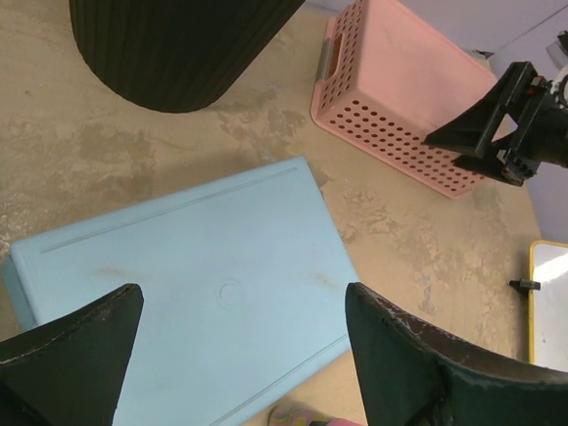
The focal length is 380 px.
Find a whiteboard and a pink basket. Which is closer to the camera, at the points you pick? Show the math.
Whiteboard: at (550, 258), depth ≈ 63.1 cm
Pink basket: at (394, 79), depth ≈ 48.6 cm
Comparison: 48.6 < 63.1
Closer: pink basket
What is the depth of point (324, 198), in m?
0.49
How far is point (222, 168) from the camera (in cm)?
43.5
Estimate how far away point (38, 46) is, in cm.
37.3
